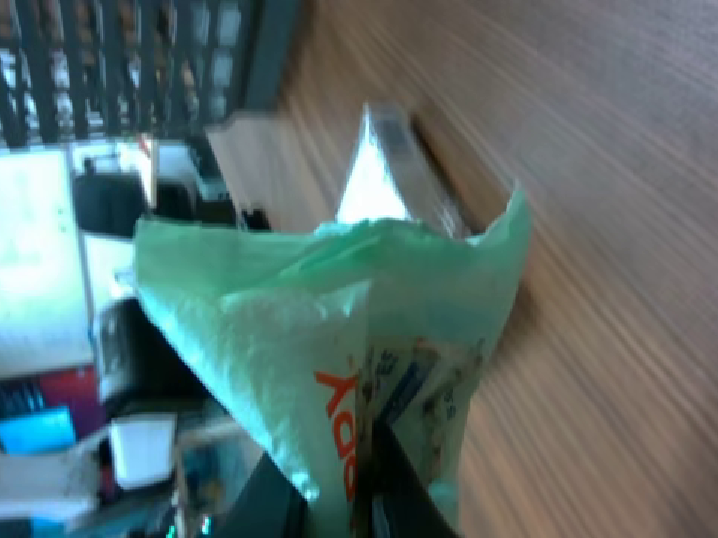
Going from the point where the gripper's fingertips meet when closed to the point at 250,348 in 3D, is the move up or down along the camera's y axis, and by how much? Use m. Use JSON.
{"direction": "up", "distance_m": 0.023}

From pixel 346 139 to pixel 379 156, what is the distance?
86 mm

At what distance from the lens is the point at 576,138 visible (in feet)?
0.551

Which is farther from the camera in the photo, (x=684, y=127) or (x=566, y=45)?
(x=566, y=45)

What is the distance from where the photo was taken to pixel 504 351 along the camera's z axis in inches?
8.20

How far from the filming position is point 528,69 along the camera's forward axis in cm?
18.2

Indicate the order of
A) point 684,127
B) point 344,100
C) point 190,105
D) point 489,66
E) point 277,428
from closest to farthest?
point 277,428, point 684,127, point 489,66, point 344,100, point 190,105

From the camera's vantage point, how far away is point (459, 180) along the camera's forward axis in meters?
0.221

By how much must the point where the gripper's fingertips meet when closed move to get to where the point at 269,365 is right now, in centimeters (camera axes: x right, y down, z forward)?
(-0.9, -2.1, -2.6)

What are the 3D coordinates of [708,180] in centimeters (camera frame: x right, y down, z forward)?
(9.5, -2.4, 13.5)

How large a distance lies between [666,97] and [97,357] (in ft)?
1.067

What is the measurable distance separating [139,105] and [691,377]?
374 millimetres

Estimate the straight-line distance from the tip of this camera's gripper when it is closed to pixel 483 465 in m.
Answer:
0.157

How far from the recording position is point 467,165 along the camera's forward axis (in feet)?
0.709

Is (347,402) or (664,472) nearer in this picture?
(347,402)

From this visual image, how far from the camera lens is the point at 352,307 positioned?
0.074 m

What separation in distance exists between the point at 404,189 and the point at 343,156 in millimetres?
108

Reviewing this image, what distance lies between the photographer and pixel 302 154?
371 mm

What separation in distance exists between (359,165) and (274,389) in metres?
0.198

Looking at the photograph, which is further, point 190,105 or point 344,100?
point 190,105

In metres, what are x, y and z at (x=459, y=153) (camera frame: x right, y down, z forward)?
(0.045, -0.052, 0.219)

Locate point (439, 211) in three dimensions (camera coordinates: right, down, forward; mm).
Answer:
(35, -25, 216)

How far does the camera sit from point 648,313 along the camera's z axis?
0.503ft

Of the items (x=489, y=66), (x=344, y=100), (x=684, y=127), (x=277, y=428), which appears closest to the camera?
(x=277, y=428)

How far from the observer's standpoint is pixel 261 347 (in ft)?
0.226

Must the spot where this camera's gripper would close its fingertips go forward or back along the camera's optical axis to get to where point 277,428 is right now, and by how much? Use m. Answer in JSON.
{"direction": "back", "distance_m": 0.026}
